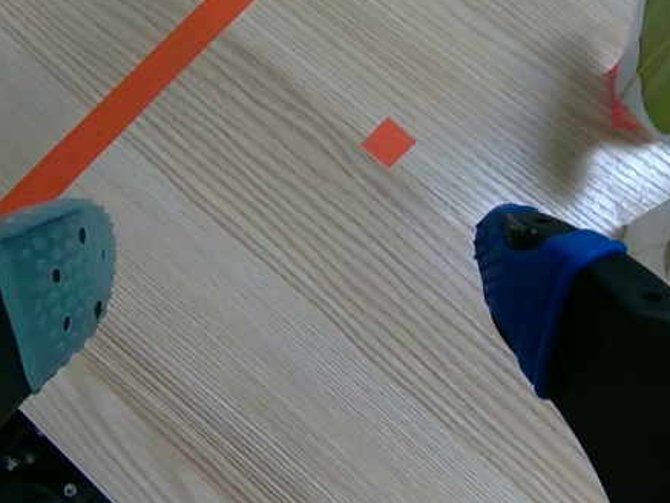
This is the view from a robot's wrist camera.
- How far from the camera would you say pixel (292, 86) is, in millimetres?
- 312 millimetres
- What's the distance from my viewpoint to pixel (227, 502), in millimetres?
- 279 millimetres
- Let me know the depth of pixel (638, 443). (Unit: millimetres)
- 84 millimetres
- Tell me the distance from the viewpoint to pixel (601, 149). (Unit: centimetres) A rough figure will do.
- 31 centimetres
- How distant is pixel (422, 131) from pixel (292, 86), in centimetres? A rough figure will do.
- 7 centimetres
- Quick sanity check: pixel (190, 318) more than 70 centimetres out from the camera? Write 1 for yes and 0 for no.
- 0
